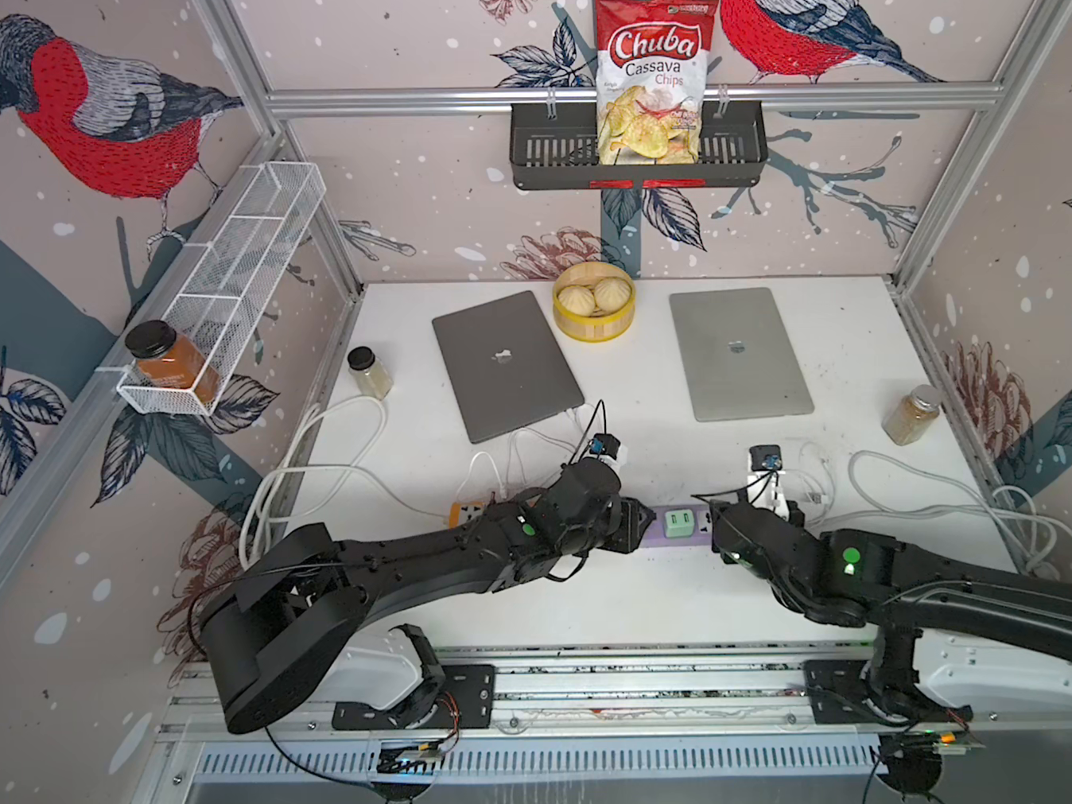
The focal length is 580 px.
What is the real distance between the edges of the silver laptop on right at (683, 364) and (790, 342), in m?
0.216
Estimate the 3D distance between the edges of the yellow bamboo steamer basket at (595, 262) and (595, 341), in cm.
18.8
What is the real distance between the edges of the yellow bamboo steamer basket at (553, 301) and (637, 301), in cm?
16.3
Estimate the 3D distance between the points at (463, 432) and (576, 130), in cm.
54.3
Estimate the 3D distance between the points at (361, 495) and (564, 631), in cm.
38.8
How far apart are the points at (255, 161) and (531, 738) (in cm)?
92.1
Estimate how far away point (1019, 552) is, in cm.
86.8
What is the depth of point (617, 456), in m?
0.777
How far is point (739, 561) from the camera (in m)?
0.593
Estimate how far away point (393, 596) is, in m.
0.473
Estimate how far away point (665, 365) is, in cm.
108.7
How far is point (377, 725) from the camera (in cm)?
72.2
